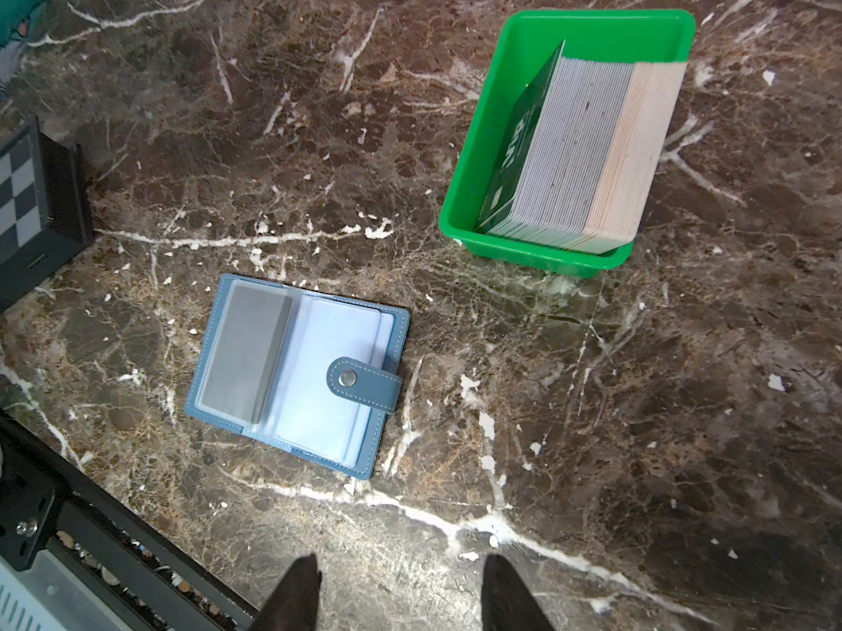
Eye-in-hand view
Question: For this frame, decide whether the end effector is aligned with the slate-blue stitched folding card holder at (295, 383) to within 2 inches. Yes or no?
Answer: No

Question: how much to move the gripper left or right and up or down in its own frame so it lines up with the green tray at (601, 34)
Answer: 11.4 centimetres to the right, then 14.0 centimetres up

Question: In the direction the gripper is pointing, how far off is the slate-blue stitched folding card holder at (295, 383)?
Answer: 16.2 centimetres

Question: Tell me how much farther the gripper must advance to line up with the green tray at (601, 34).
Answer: 19.8 centimetres

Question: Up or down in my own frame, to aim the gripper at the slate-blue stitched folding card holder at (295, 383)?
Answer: Down

